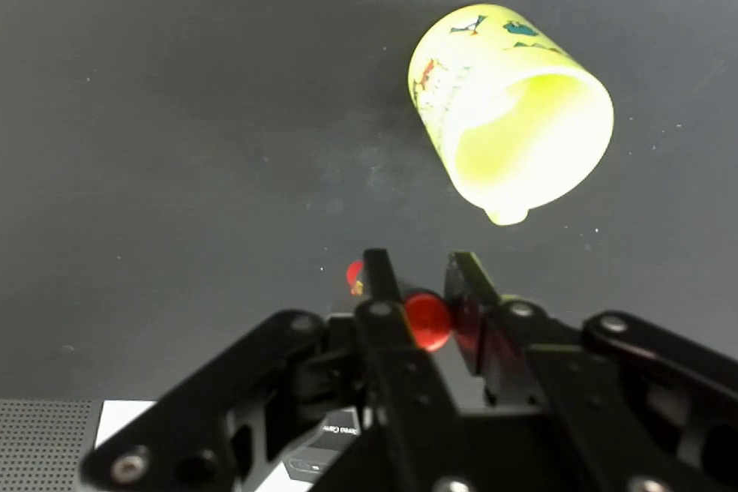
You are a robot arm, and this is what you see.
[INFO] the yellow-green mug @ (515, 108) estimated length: 12.6 cm
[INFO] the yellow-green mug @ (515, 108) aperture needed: 8.4 cm
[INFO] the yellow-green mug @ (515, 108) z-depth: 35.4 cm
